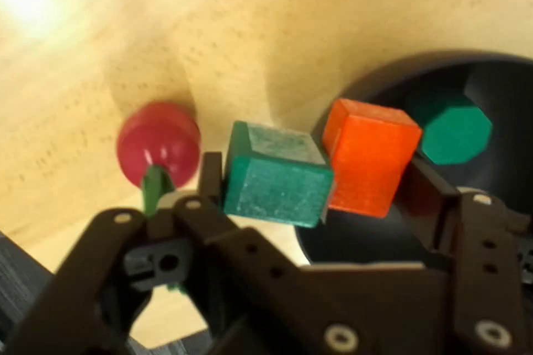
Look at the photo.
Q: the radish at (161, 140) or the held green block at (279, 186) nearer to camera
A: the held green block
Q: 0.05 m of clearance, enough for the held green block at (279, 186)? Yes or no?
A: yes
Q: Please tell me the depth of the held red block at (369, 160) as seen from the camera.
A: approximately 0.150 m
